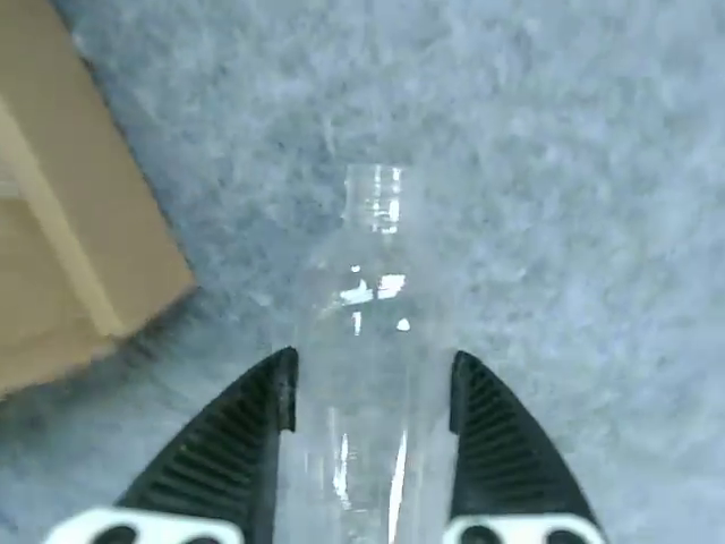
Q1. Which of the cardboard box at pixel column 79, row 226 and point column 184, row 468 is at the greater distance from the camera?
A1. Probably the cardboard box at pixel column 79, row 226.

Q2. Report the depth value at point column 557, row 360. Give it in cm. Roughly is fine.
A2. Maybe 13 cm.

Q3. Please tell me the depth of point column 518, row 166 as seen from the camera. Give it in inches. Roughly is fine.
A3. I'd estimate 4 in.

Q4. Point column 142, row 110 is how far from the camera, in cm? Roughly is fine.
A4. I'd estimate 11 cm.

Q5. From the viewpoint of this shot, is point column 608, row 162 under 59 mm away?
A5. no

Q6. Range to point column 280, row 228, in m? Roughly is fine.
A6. Depth: 0.12 m.

